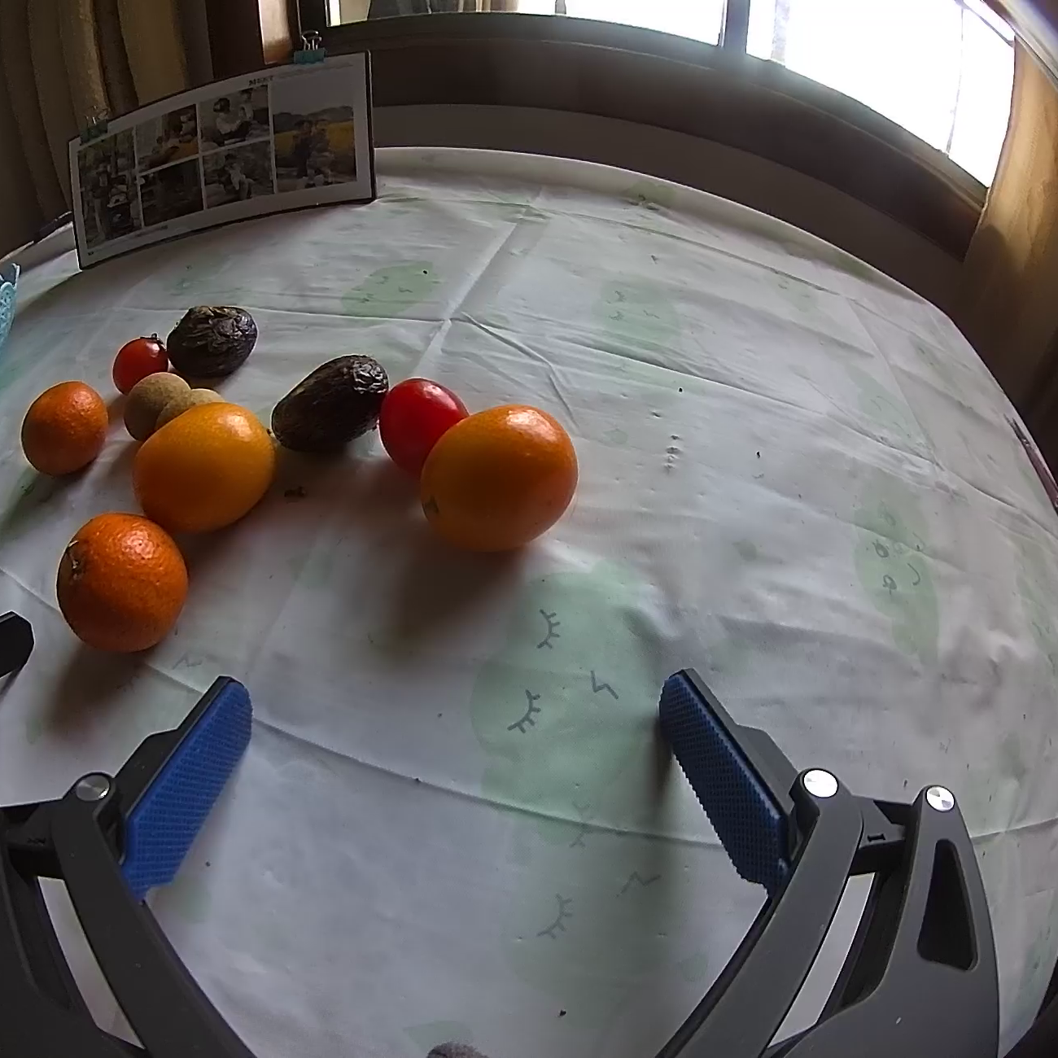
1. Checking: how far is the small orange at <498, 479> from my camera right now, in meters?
0.115 m
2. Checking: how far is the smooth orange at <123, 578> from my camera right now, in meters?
0.101 m
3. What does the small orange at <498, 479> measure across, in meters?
0.039 m
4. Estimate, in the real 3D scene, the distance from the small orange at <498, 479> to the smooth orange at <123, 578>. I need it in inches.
3.7 in
